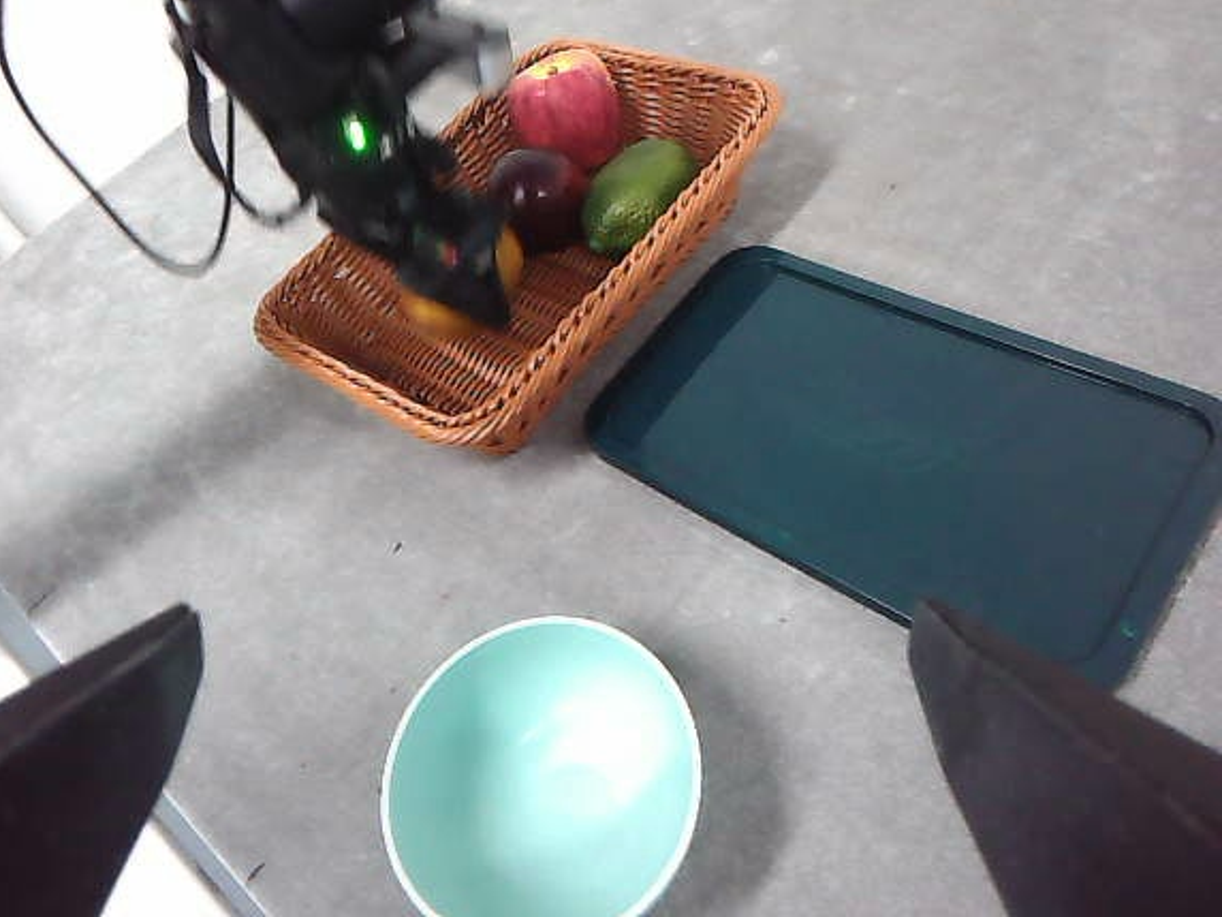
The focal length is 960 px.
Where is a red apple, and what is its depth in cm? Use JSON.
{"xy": [573, 99], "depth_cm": 57.3}
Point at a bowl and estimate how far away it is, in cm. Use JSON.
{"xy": [539, 768], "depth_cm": 40.5}
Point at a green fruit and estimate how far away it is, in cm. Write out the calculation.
Position in the image: (633, 189)
Edge pixels: (586, 242), (676, 142)
Apparent size = sqrt((676 - 586)**2 + (242 - 142)**2) = 135 px
Real size ~ 7.5 cm
Depth = focal length * real size / apparent size = 960 * 7.5 / 135 = 53.3 cm
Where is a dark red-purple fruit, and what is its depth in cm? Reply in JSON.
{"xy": [539, 189], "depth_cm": 54.4}
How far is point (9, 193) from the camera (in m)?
1.388
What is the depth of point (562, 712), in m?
0.413
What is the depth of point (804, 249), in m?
0.551
